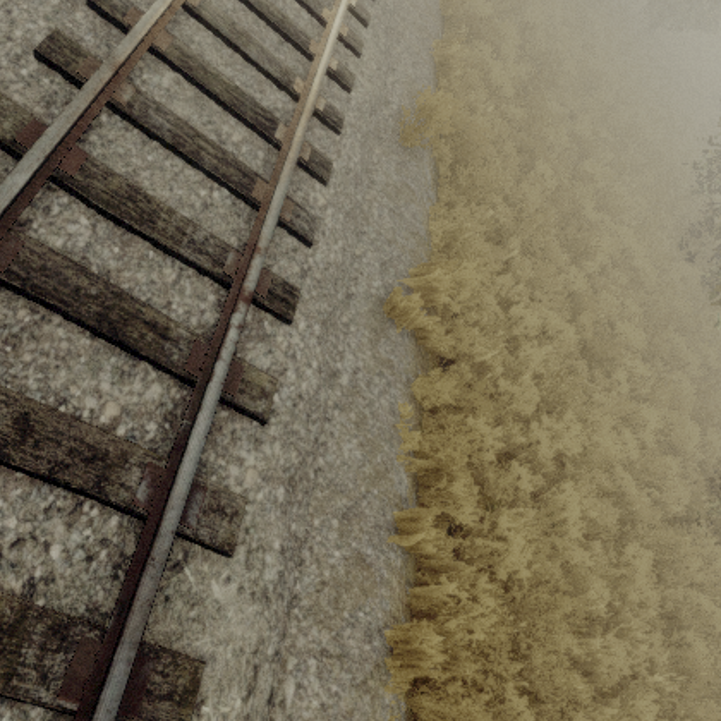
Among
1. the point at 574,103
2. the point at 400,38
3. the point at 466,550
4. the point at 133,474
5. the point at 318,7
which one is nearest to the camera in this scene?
the point at 133,474

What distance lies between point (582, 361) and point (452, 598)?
5474 millimetres

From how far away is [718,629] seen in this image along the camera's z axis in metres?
7.04

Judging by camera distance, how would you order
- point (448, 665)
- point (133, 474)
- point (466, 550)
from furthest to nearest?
point (466, 550), point (448, 665), point (133, 474)

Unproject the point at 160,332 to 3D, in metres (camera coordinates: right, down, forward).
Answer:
(-1.32, -0.17, 3.54)

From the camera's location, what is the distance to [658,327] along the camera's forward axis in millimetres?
12064

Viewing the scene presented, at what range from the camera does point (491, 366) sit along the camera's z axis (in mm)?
7141

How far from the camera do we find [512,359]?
7.60 metres

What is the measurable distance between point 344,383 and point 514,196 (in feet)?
21.7

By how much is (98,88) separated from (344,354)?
2720 millimetres

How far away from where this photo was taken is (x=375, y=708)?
3.44m

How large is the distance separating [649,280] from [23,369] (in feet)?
40.4

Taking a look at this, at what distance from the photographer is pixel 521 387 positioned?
723cm

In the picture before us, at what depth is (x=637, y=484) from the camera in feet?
28.9

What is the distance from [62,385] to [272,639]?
1951mm

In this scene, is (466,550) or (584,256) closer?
(466,550)

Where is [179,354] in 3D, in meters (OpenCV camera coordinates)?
(-1.20, -0.03, 3.55)

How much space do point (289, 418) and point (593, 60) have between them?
65.5 ft

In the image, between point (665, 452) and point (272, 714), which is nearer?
point (272, 714)

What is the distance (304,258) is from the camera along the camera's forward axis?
5012 mm

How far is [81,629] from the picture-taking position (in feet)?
7.76

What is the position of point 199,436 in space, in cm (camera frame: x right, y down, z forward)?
(-96, 46, 313)

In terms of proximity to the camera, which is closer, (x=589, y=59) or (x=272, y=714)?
(x=272, y=714)
